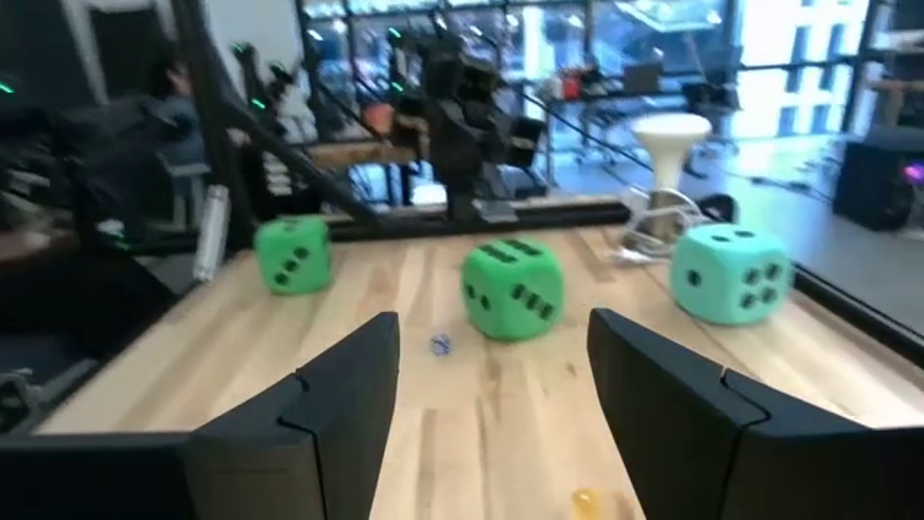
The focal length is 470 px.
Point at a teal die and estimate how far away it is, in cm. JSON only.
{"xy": [732, 269], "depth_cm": 43.0}
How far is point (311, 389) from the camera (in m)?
0.068
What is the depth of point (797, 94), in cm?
407.5
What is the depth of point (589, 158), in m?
4.110
